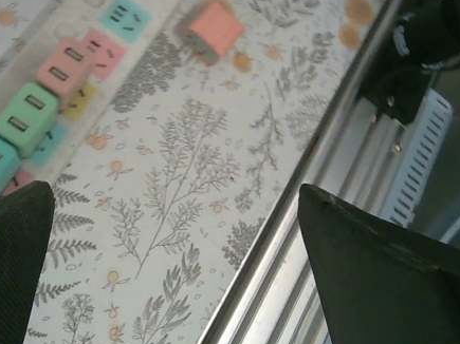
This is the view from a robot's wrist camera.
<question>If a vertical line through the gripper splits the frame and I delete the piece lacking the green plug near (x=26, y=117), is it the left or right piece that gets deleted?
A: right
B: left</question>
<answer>A</answer>
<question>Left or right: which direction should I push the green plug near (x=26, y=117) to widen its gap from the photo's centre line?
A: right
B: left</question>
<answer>B</answer>
